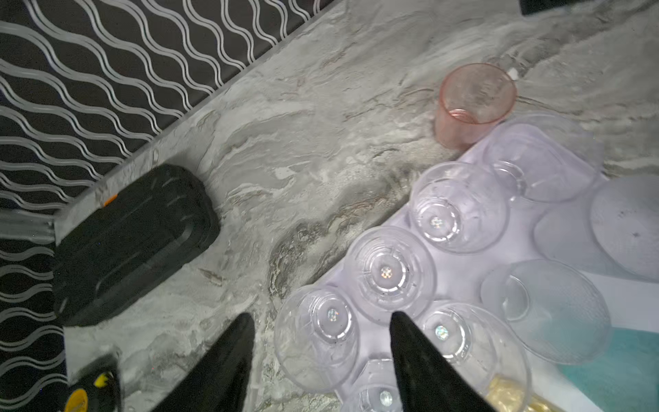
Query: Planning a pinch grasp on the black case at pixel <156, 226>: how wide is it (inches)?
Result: 5.6 in wide.
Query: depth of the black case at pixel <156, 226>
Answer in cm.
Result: The camera is 32.4 cm from the black case at pixel <156, 226>.
